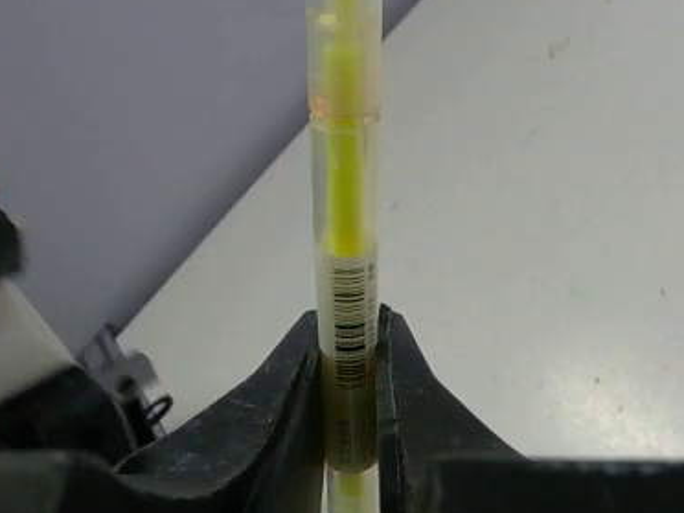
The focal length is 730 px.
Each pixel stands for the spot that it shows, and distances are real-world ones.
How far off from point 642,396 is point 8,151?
0.628 metres

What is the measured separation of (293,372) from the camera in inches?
4.16

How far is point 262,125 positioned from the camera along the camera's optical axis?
0.861 meters

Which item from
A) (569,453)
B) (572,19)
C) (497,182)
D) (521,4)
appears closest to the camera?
(569,453)

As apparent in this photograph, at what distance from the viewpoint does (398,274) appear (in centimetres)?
64.0

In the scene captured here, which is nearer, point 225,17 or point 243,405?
point 243,405

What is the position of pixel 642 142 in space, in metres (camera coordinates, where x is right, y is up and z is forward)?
(0.240, 0.091, 0.561)

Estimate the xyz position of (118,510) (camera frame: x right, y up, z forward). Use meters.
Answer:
(-0.011, -0.013, 0.037)

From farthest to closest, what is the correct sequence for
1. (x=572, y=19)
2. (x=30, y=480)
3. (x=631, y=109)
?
(x=572, y=19)
(x=631, y=109)
(x=30, y=480)

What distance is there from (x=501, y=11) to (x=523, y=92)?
5.45 inches

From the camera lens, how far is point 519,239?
58.2 centimetres

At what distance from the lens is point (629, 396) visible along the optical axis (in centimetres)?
45.9

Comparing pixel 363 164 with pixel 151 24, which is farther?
pixel 151 24

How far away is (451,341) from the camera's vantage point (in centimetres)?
56.8

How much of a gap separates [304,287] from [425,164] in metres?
0.168

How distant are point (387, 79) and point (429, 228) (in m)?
0.244

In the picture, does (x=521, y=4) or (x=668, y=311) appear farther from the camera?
(x=521, y=4)

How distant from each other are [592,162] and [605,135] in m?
0.028

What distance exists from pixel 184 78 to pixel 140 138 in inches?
3.23

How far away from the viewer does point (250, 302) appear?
0.742 metres

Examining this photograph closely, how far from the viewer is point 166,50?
772mm

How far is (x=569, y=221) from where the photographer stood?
563mm

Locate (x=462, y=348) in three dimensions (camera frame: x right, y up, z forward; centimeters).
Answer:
(9.3, -7.1, 55.7)
